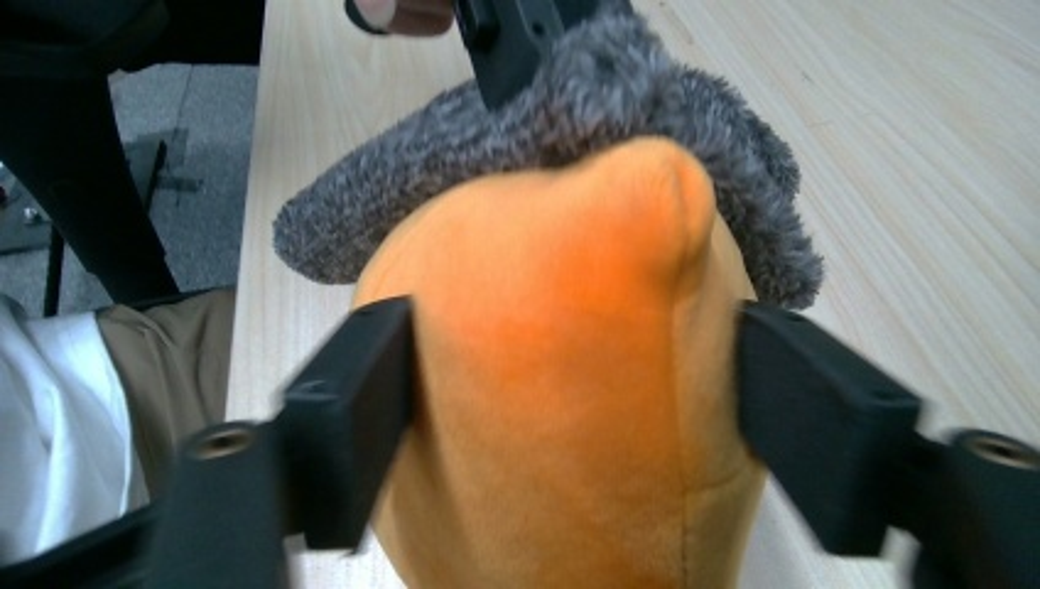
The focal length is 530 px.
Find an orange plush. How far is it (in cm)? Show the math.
Location: (575, 482)
Opposite edges: (419, 376), (733, 359)
Apparent size = √((733 - 419)² + (376 - 359)²) = 314 px
Physical size ≈ 5.2 cm
Distance = focal length · physical size / apparent size = 530 · 5.2 / 314 = 8.8 cm
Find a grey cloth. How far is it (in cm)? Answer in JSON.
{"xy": [611, 92], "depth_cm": 10.8}
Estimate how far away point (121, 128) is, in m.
1.336
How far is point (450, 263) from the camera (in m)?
0.089
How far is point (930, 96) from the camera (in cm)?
32.6
